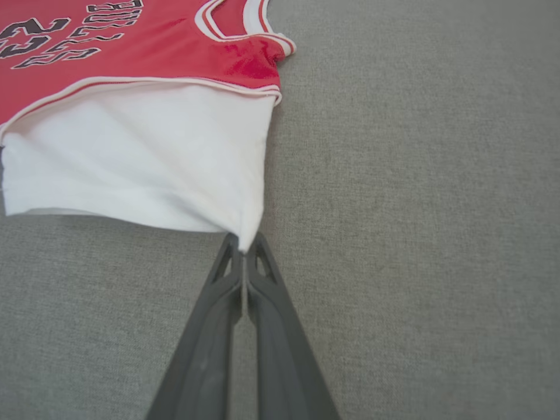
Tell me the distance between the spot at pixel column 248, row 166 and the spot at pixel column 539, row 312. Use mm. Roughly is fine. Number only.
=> 150
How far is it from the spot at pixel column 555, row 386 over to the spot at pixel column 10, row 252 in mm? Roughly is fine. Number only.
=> 277
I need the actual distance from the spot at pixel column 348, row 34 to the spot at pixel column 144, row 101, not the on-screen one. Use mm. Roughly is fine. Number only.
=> 170
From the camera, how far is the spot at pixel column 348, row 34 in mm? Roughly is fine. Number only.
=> 233
